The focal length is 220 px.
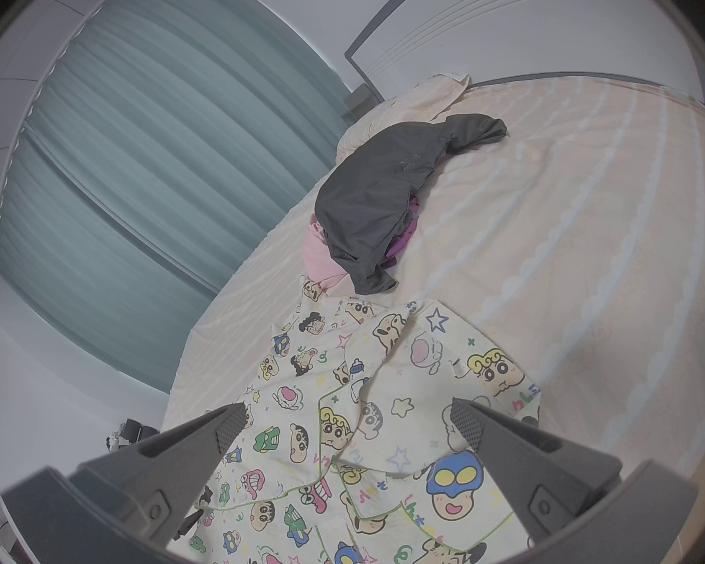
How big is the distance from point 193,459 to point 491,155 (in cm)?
49.2

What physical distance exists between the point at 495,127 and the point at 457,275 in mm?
347

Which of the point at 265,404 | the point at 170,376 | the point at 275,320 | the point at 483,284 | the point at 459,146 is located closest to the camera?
the point at 483,284

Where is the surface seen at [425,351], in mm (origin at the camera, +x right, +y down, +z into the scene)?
(71, 67, 198)

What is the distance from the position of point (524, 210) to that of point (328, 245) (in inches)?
11.83

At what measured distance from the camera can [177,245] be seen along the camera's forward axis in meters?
1.26

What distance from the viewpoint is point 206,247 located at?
4.422 ft

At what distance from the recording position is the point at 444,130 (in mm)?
363

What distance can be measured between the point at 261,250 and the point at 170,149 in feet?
3.19

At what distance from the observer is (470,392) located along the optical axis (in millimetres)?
153

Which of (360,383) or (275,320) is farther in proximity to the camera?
(275,320)

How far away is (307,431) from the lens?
0.22m

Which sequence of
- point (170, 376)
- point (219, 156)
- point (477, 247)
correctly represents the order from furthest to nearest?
point (170, 376) > point (219, 156) > point (477, 247)

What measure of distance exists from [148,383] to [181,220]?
5.882 feet

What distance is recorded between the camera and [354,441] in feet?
0.61

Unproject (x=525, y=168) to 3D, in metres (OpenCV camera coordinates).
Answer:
(0.256, -0.171, 0.253)

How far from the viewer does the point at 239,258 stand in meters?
1.47

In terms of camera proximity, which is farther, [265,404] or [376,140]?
[376,140]

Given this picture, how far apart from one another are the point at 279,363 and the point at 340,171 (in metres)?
0.42

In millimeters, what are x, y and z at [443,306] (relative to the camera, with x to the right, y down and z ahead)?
(95, 25, 218)

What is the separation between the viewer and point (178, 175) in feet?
3.54

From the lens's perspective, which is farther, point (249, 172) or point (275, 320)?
point (249, 172)

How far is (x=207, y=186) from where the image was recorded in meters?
1.19
